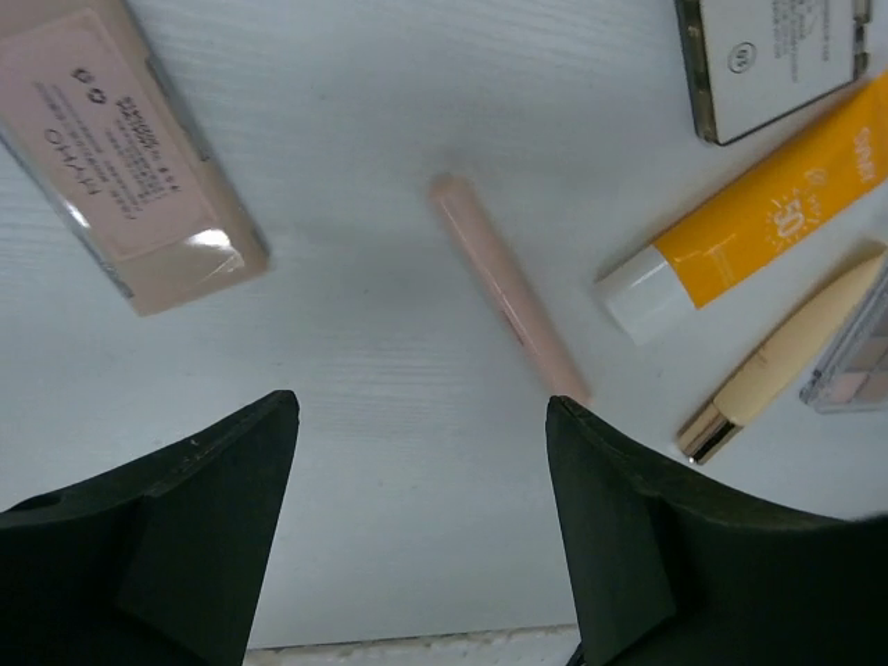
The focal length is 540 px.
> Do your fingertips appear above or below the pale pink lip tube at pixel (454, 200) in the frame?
Below.
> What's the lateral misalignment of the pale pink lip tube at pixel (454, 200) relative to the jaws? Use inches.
Right 0.4 in.
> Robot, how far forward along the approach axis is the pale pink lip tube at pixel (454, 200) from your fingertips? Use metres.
0.064 m.
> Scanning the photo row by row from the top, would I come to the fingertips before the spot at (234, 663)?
Yes.
